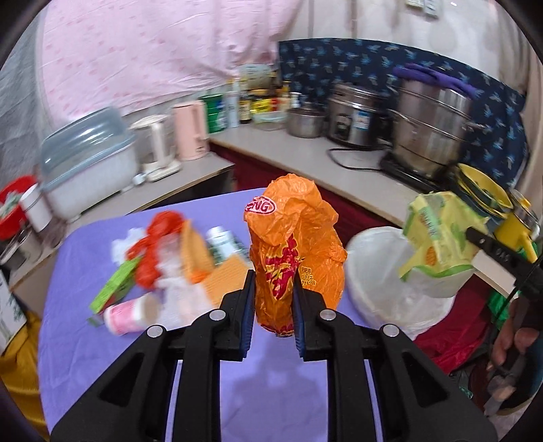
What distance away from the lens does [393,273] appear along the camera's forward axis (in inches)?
18.55

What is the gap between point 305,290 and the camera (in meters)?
0.09

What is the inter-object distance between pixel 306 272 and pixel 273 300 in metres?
0.03

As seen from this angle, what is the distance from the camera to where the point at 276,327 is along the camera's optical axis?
0.348ft

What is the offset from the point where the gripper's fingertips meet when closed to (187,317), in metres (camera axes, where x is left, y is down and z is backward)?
(0.124, 0.107, -0.134)

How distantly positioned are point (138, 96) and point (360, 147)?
37.83 inches

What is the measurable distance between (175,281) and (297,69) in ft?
4.10

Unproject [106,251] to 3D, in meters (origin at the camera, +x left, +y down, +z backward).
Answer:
(0.391, 0.072, -0.373)

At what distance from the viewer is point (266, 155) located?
69.9 centimetres

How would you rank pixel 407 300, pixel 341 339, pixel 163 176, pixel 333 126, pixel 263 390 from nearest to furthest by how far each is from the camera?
pixel 341 339
pixel 263 390
pixel 407 300
pixel 163 176
pixel 333 126

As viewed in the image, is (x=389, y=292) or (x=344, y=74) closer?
(x=389, y=292)

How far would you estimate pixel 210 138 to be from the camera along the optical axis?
86.6cm

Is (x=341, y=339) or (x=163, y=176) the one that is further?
(x=163, y=176)

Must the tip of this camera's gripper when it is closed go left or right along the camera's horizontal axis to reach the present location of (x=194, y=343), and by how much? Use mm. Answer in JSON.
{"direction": "left", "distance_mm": 25}

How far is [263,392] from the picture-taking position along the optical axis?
0.21 metres

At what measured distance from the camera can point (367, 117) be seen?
679 mm

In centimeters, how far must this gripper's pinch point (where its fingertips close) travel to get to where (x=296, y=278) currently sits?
3.3

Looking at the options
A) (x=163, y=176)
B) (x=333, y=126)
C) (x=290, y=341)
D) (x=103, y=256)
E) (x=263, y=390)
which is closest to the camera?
(x=263, y=390)

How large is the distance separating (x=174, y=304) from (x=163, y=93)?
88.9cm

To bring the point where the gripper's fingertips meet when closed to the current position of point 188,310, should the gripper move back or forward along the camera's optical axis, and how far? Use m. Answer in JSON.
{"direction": "forward", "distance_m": 0.138}

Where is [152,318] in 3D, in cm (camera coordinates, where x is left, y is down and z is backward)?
(17.2, 14.1, -24.0)

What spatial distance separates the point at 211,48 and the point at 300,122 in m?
0.60

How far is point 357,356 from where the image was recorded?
0.05 meters

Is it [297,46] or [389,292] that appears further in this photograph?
[297,46]

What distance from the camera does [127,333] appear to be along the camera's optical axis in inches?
9.04

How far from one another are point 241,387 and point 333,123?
87.6cm

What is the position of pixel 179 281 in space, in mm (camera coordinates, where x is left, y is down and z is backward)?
(145, 94, -293)
